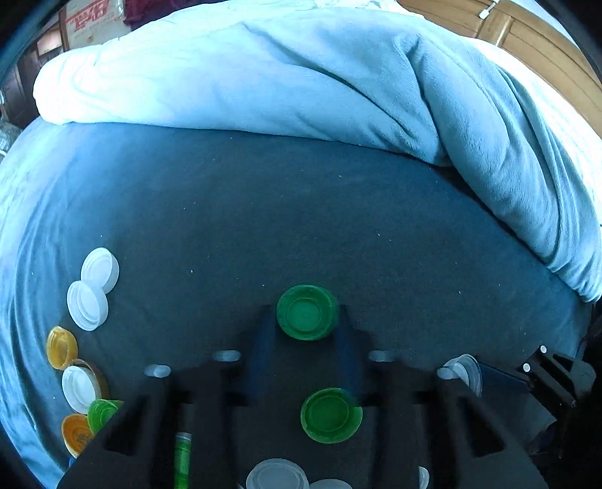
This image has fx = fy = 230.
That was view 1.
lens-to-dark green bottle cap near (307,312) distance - 0.12m
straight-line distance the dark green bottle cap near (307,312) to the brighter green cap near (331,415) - 0.06m
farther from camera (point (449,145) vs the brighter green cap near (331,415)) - point (449,145)
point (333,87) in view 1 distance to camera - 0.18m
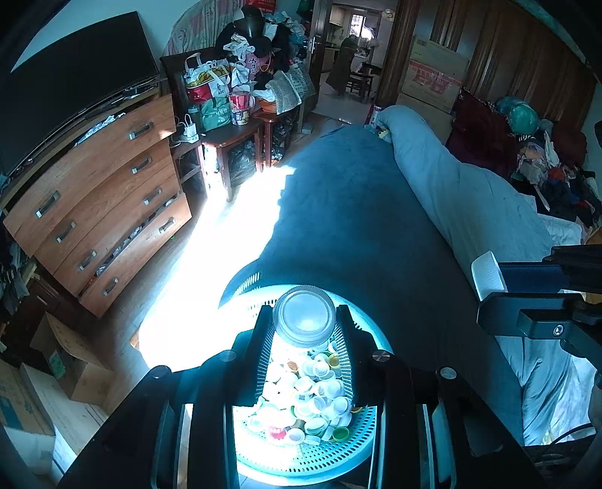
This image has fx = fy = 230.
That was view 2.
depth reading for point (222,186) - 1.29m
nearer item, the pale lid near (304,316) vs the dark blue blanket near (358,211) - the pale lid
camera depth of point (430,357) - 0.47m
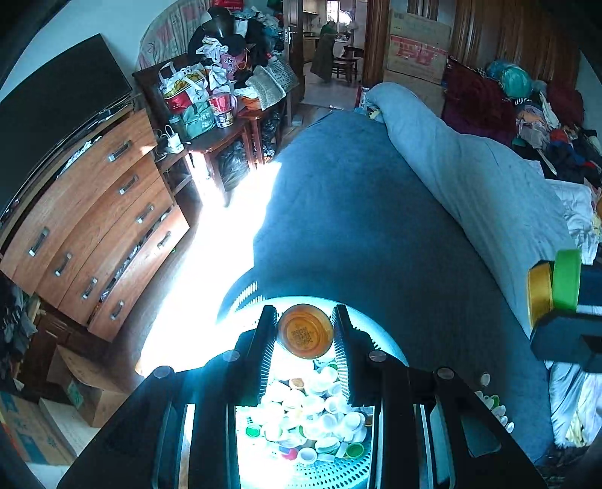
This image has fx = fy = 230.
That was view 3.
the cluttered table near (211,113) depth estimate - 1.08m
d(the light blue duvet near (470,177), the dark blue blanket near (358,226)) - 0.51m
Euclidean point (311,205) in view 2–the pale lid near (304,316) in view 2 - 0.62m
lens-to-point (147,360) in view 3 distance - 0.39m
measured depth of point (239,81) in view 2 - 1.10m
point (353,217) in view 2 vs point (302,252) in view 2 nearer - point (302,252) in view 2
